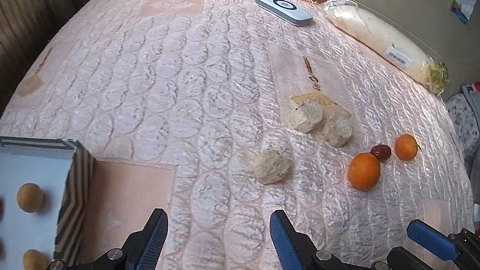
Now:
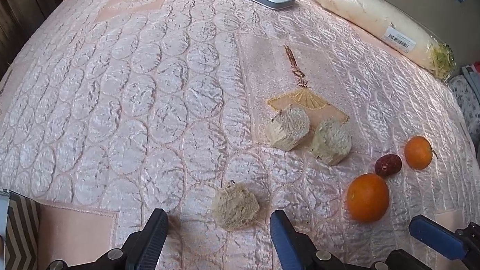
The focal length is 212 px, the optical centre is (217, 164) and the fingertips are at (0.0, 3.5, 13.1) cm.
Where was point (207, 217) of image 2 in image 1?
[249, 173]
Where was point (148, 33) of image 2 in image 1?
[194, 33]
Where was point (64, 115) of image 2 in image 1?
[122, 89]
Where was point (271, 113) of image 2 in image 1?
[293, 106]
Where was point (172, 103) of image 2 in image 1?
[221, 90]
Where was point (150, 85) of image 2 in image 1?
[202, 74]
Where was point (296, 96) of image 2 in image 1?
[311, 95]
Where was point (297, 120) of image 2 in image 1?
[314, 110]
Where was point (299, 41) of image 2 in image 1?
[315, 53]
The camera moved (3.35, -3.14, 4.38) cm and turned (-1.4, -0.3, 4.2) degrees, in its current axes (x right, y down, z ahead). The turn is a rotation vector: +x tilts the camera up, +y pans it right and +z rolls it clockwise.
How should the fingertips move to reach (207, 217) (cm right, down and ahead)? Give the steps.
In image 1: (249, 173)
Lens distortion: small
Corrected for the turn = (249, 173) rotated by (1.4, 0.3, -4.2) degrees = (250, 165)
Shift in y = 165 − 217 = -52 px
Pixels from centre = 165 − 164 = 1 px
Depth = (focal length × move down − pixels from centre × move ahead) ÷ shift = (212 × (-3.14) − 1 × 4.38) ÷ (-52) = (-665.68 − 4.38) ÷ (-52) = -670.06 ÷ (-52) = 12.9 cm
Right of the camera = (x − centre x) × depth ÷ focal length = (207 − 217) × 12.9 ÷ 212 = -0.6 cm
Down from the camera = (y − centre y) × depth ÷ focal length = (217 − 164) × 12.9 ÷ 212 = 3.2 cm
Offset = (right, down, depth) − fingertips = (-0.6, 3.2, 12.9) − (0.0, 3.5, 13.1) = (-0.6, -0.3, -0.2) cm
Is that point where the fingertips would close? yes
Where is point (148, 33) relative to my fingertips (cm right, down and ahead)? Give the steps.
In image 1: (194, 33)
Lens distortion: too large to triangulate
Depth by eye ≈ 19.1 cm
Right of the camera ≈ -7.6 cm
Down from the camera ≈ -14.3 cm
Offset = (right, down, depth) − fingertips = (-7.6, -14.3, 19.1) − (0.0, 3.5, 13.1) = (-7.6, -17.8, 6.0) cm
Is that point where the fingertips would close? no
